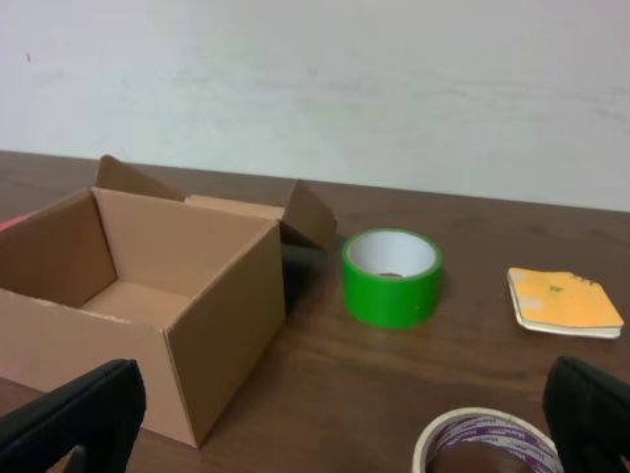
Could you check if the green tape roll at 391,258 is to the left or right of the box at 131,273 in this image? Right
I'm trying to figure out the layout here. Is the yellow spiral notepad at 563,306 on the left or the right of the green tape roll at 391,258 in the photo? Right
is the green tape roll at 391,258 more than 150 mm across No
